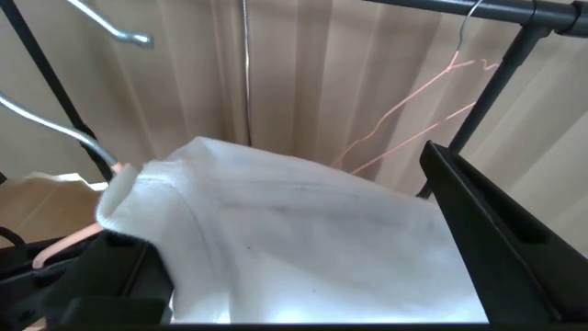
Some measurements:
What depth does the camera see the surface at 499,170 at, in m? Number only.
0.803

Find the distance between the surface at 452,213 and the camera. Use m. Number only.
0.122

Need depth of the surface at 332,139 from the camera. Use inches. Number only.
33.1

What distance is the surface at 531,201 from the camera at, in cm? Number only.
88.3

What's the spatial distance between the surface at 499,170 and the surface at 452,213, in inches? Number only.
33.3

